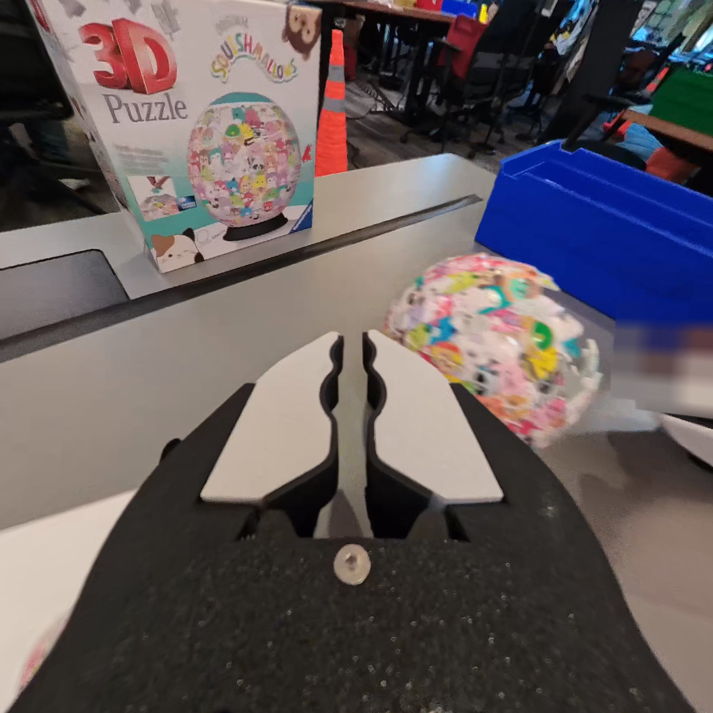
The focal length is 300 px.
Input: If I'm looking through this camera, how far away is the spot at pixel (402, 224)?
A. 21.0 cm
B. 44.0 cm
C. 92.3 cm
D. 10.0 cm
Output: B
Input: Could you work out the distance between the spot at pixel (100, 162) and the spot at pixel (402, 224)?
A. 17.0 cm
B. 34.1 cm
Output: B
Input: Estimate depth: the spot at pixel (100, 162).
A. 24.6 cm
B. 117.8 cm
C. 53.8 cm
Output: A
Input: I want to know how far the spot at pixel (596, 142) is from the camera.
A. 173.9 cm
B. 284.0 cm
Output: A
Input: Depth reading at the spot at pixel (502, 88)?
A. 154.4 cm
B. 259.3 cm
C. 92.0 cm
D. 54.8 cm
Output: B
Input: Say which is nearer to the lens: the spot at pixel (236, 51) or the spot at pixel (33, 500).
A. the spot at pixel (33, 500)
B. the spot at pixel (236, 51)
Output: A
